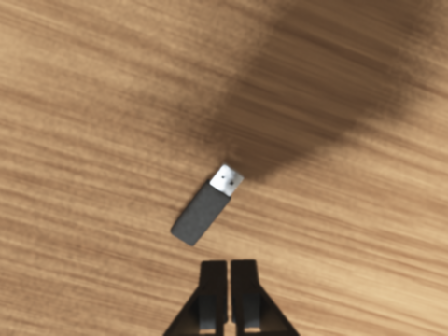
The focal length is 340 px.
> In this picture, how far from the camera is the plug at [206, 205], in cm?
The plug at [206, 205] sits about 16.6 centimetres away.
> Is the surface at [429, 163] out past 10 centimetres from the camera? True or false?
True.
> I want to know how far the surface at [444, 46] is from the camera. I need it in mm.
About 151 millimetres from the camera.
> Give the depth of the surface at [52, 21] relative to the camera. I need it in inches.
5.9 inches from the camera.
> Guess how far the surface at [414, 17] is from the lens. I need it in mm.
Looks like 148 millimetres.
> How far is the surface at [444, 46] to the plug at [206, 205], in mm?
Looks like 132 millimetres.
